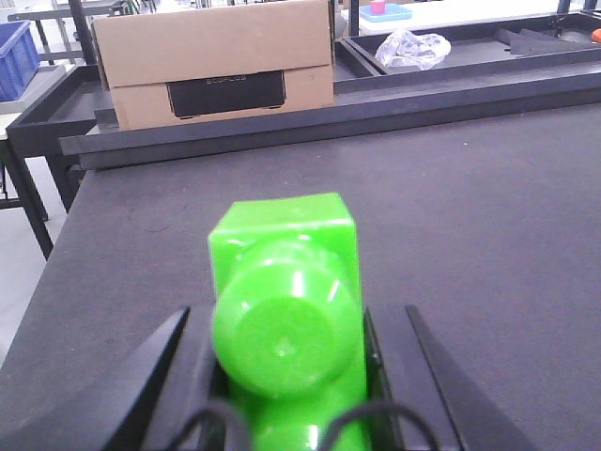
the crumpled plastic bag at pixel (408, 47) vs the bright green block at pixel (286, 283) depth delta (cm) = 181
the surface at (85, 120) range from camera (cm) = 133
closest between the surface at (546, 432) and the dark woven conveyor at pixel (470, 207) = surface at (546, 432)
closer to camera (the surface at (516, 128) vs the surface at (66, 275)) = surface at (66, 275)
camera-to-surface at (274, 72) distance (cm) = 102
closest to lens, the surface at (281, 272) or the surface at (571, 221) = surface at (281, 272)
